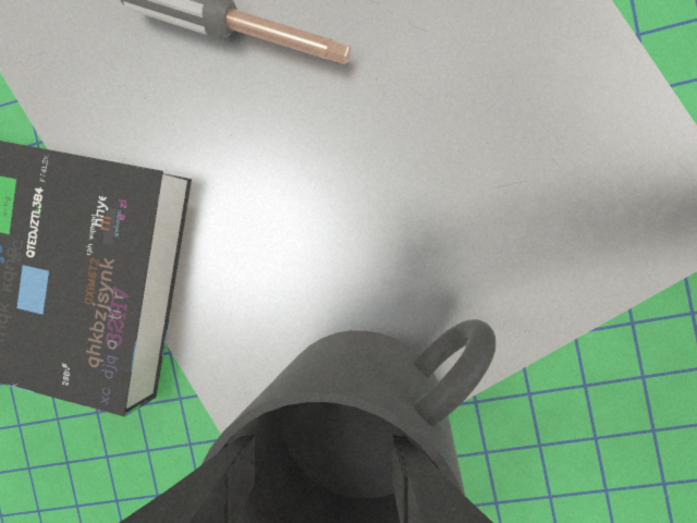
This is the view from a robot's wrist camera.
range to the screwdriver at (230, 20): 21.4 centimetres
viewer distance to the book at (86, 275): 21.7 centimetres
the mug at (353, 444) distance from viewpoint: 22.6 centimetres
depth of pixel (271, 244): 23.2 centimetres
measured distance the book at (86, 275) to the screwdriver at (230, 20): 14.5 centimetres
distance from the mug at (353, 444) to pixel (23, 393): 20.0 centimetres
